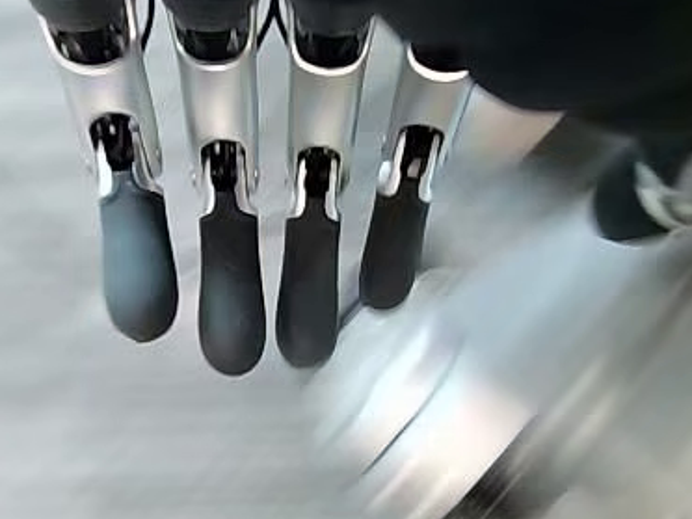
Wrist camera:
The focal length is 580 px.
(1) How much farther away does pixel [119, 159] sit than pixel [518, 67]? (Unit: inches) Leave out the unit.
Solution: 2
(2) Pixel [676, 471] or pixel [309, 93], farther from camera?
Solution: pixel [676, 471]
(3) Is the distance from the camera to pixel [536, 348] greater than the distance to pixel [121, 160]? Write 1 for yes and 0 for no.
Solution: 1
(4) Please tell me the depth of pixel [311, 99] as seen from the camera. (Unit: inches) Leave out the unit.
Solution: 5
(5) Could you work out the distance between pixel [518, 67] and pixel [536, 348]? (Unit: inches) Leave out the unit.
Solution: 6
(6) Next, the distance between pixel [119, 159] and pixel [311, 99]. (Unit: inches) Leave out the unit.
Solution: 2
